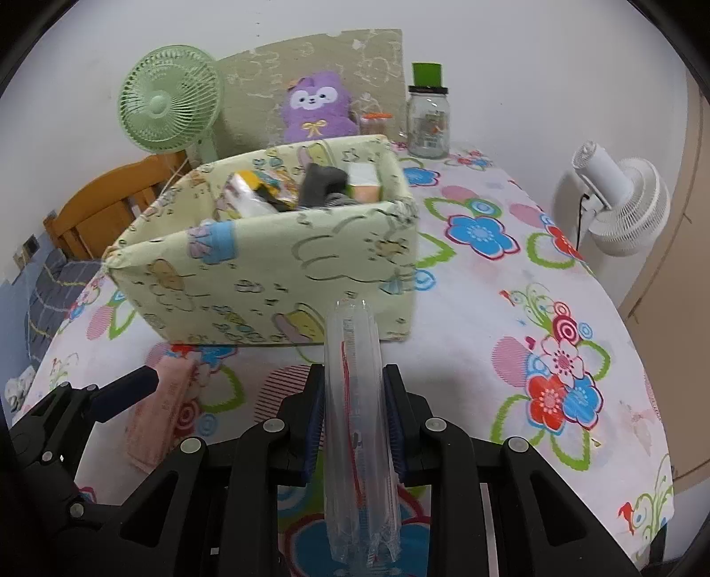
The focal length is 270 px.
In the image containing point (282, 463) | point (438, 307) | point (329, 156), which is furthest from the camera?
point (329, 156)

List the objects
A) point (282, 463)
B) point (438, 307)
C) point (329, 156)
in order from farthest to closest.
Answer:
point (329, 156) > point (438, 307) > point (282, 463)

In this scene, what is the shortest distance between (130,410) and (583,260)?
1.501 ft

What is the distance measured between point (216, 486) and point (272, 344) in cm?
12.9

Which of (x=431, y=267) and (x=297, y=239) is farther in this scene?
(x=431, y=267)

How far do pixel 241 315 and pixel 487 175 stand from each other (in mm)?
423

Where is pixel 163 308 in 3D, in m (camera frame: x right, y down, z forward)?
(-0.126, 0.003, 0.150)

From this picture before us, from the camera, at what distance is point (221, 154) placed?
1.837ft

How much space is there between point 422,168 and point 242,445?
0.448 m

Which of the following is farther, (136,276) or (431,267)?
(431,267)

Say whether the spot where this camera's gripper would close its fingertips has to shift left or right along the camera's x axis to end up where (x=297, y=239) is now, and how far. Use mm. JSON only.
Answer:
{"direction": "left", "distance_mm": 25}

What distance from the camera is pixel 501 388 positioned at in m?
0.146

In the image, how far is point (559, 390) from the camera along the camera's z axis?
0.445 ft

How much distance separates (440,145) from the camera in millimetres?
414

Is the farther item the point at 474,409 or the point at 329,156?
the point at 329,156

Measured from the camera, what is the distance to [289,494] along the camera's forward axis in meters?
0.117

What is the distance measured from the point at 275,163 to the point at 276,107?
42.1cm

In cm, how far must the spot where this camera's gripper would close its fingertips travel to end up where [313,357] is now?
5.5

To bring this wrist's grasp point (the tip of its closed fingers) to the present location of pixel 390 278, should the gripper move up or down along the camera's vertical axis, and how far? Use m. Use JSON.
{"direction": "up", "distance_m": 0.049}

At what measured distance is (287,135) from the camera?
43.5cm

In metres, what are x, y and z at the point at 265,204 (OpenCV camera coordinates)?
(-0.060, -0.068, 0.173)

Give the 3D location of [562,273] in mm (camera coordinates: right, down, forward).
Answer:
(204, -30, 208)

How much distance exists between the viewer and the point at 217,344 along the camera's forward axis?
0.190 metres

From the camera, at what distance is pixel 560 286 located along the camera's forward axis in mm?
197

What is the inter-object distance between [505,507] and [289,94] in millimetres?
621

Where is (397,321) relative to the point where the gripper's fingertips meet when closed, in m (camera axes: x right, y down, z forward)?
(0.025, -0.027, 0.030)

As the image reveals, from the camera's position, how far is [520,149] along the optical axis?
0.503 meters
